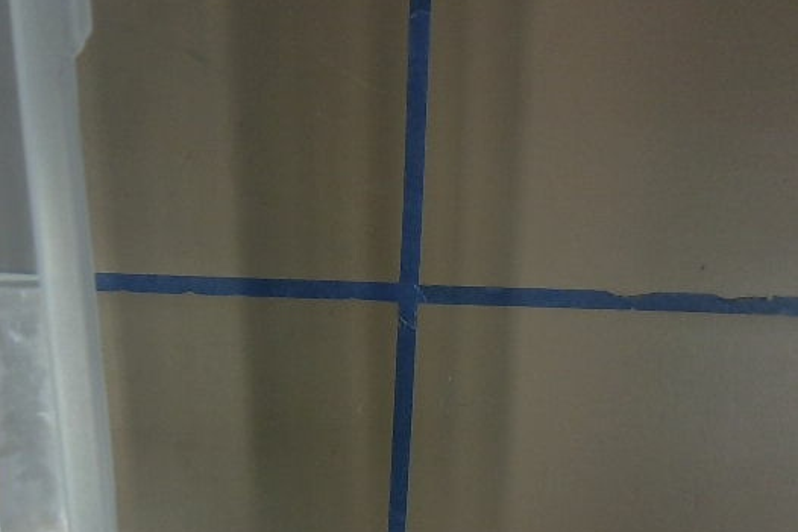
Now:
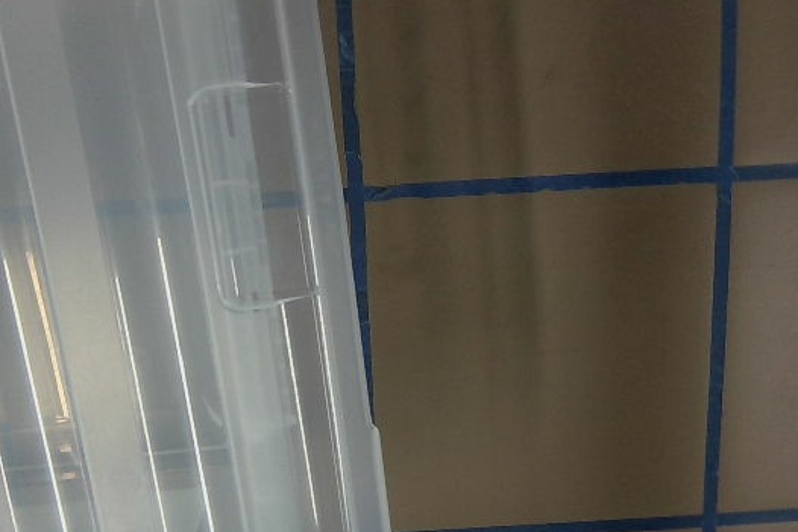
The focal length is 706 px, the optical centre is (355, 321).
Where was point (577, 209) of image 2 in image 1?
[227, 318]
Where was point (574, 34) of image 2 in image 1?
[220, 108]
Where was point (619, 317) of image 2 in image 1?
[279, 447]
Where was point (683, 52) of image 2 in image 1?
[357, 141]
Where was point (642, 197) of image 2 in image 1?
[306, 312]
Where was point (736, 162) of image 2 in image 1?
[422, 280]
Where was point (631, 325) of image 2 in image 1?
[294, 456]
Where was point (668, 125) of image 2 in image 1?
[337, 228]
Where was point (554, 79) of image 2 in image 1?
[196, 161]
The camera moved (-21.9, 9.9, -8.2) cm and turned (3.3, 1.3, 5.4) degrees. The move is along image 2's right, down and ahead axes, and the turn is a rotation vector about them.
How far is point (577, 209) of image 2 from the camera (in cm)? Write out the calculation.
In image 1: (227, 318)
Lens distortion: small
Without the rotation = (227, 318) rotated by (-3.3, -1.3, -5.4) degrees = (212, 372)
Disparity in x = 212 − 577 = -365 px
Pixels from centre = 212 − 355 = -143 px
Depth = (focal length × move right − pixels from centre × move ahead) ÷ disparity = (706 × (-21.9) − (-143) × (-8.2)) ÷ (-365) = (-15461.4 − 1172.6) ÷ (-365) = -16634 ÷ (-365) = 45.6 cm
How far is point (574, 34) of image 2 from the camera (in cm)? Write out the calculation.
In image 1: (220, 108)
Lens distortion: small
Without the rotation = (220, 108) rotated by (-3.3, -1.3, -5.4) degrees = (188, 165)
Disparity in x = 188 − 574 = -386 px
Pixels from centre = 188 − 355 = -167 px
Depth = (focal length × move right − pixels from centre × move ahead) ÷ disparity = (706 × (-21.9) − (-167) × (-8.2)) ÷ (-386) = (-15461.4 − 1369.4) ÷ (-386) = -16830.8 ÷ (-386) = 43.6 cm
